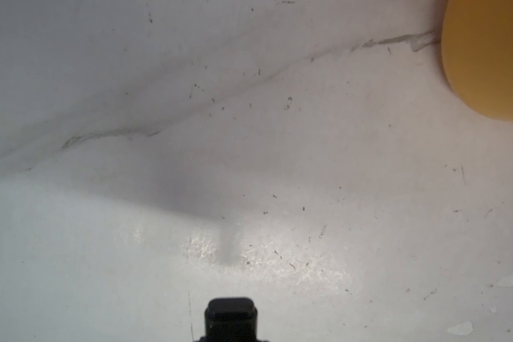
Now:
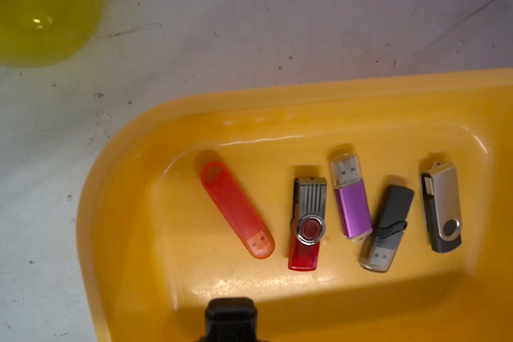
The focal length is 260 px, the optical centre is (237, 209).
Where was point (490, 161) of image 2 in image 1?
out of view
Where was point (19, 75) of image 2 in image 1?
out of view
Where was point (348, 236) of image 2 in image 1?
out of view
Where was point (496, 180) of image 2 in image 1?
out of view
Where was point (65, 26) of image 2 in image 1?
out of view
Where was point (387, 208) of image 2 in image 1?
out of view
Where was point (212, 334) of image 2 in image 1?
on the gripper
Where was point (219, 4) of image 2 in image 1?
out of view
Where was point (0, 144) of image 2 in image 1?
out of view
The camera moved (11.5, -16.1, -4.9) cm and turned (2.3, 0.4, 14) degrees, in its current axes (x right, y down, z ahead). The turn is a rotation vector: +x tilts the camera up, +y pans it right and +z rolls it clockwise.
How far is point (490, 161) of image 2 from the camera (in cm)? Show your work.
Match in image 1: out of view, so can't triangulate
Depth ≈ 16.8 cm
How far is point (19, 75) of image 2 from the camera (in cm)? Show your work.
Match in image 1: out of view, so can't triangulate
Depth ≈ 13.2 cm
